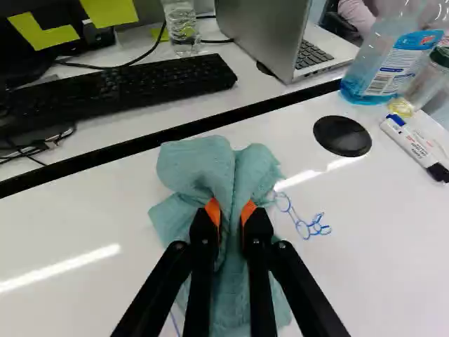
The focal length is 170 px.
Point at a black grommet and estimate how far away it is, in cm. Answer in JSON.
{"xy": [342, 135], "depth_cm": 27.0}
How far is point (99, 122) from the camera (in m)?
0.28
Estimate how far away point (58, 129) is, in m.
0.26
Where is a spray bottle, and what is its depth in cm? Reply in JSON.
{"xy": [389, 59], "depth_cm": 23.8}
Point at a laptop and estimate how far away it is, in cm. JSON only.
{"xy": [270, 36], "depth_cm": 30.4}
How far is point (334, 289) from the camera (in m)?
0.17
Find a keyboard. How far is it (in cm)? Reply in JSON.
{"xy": [120, 92], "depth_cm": 27.7}
